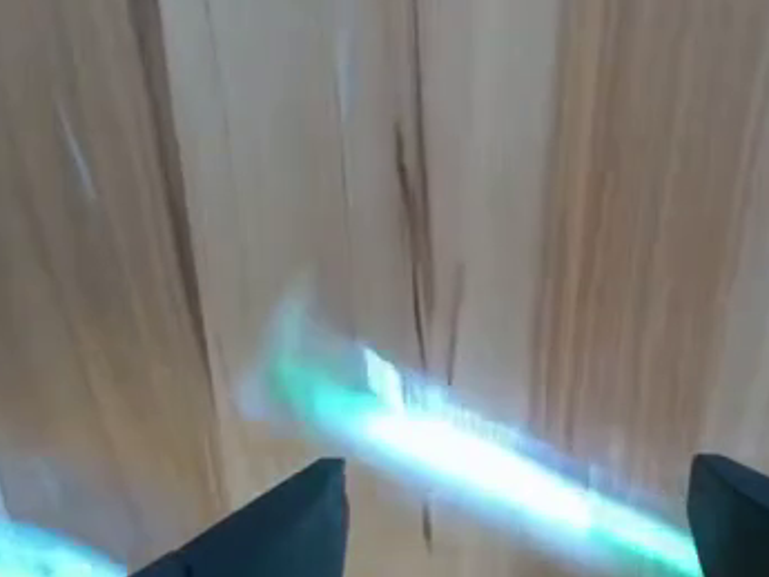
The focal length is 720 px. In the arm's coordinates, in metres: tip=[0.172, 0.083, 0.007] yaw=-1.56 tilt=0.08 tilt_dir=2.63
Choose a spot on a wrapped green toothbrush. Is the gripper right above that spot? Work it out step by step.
Wrapped green toothbrush: pixel (471, 460)
Spot straight below the gripper: (528, 443)
Gap right in the picture ≈ -0.010 m
Gap up in the picture ≈ -0.003 m
Picture right, in the arm's axes = (cos(yaw), sin(yaw)) = (cos(-1.56), sin(-1.56)) = (0.011, -1.000)
Picture up, in the arm's axes = (-sin(yaw), cos(yaw)) = (1.000, 0.011)
Move = gap right × picture right + gap up × picture up = -0.010 × (0.011, -1.000) + (-0.003) × (1.000, 0.011) = (-0.003, 0.010) m
New position = tip + move = (0.172, 0.083) + (-0.003, 0.010) = (0.169, 0.093) m
Length of the move = √((-0.003)² + 0.010²) = 0.010 m
Lined up (within 0.02 m)? 0.010 < 0.02, so yes
